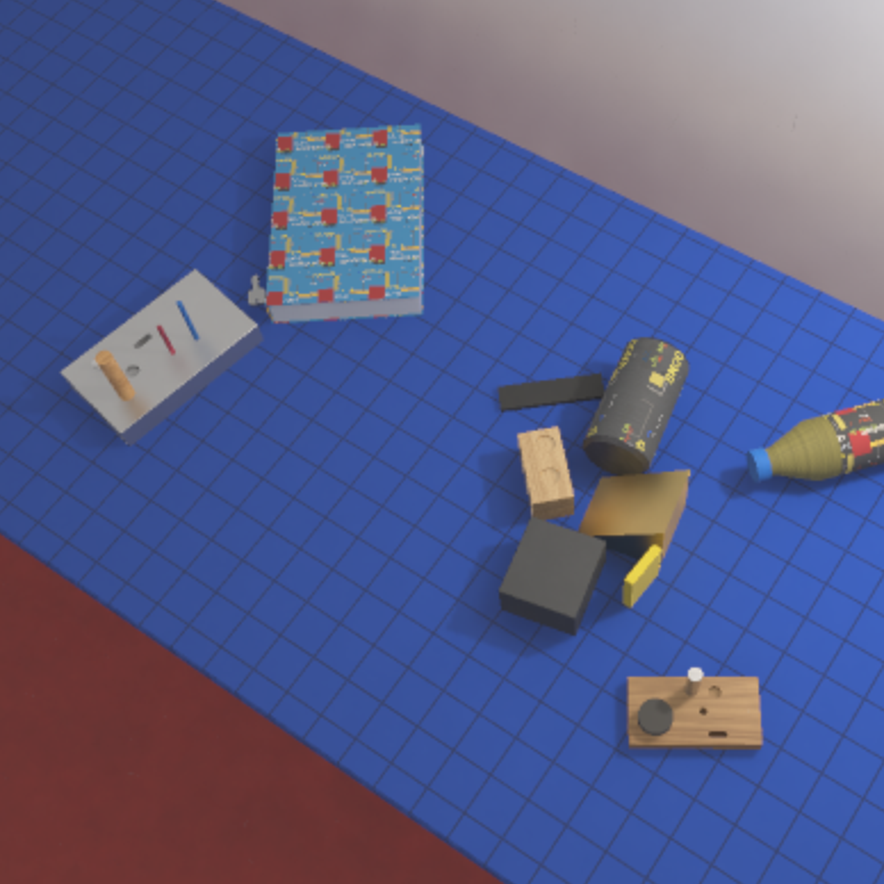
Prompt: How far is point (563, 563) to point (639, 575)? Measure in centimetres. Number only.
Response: 7

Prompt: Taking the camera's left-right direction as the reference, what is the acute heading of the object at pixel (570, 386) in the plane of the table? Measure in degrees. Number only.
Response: 5

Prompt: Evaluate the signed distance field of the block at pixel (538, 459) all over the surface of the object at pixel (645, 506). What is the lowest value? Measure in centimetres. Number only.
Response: 1

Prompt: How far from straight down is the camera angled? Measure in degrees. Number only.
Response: 30

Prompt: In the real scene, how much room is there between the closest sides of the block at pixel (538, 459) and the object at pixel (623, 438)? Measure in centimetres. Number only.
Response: 2

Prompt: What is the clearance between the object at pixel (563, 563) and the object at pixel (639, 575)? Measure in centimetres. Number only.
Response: 3

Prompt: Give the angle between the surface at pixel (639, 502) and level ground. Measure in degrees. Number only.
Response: 42

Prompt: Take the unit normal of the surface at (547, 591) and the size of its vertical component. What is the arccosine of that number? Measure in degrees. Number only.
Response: 0

